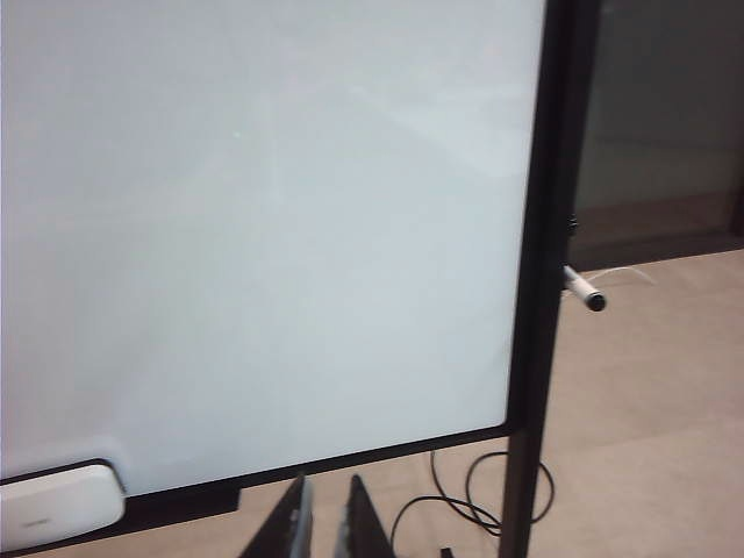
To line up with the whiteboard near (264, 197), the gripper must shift left.
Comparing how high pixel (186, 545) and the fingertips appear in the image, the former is lower.
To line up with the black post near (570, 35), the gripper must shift right.
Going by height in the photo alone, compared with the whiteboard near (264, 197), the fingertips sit lower.
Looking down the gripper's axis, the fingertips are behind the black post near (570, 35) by 35.1 centimetres.
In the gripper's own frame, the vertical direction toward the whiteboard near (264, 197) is down.
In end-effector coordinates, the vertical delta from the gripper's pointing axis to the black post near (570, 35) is 3.1 centimetres up.
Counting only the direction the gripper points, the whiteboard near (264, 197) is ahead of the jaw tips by 30.4 centimetres.
